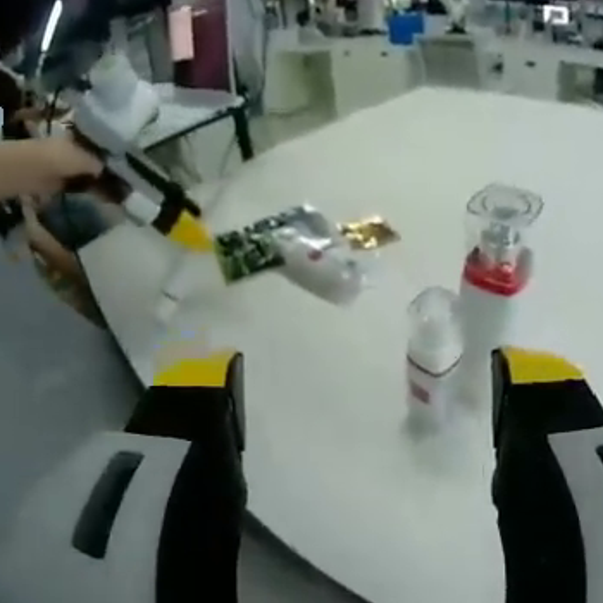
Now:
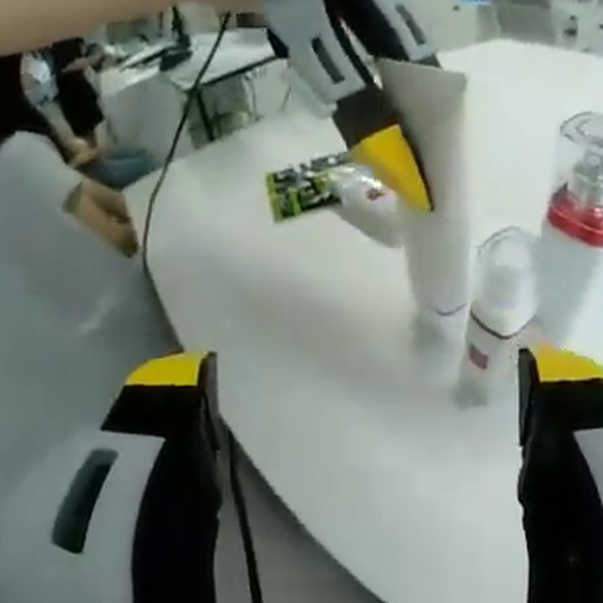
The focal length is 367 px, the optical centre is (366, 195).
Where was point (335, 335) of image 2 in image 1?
[293, 384]
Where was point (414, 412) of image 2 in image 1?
[371, 443]
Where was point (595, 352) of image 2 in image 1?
hidden
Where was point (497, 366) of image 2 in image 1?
[436, 400]
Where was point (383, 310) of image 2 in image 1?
[332, 357]
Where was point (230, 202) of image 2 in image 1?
[180, 265]
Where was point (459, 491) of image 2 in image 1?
[421, 504]
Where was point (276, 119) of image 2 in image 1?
[216, 182]
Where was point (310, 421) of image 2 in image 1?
[283, 459]
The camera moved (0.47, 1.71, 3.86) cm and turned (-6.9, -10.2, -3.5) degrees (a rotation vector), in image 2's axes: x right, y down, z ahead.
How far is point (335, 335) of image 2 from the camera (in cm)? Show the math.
Match in image 1: (293, 384)
Lens distortion: too large to triangulate
Depth by eye: about 26.7 cm
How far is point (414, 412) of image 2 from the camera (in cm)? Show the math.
Match in image 1: (371, 443)
Lens distortion: too large to triangulate
Depth by eye: about 20.5 cm
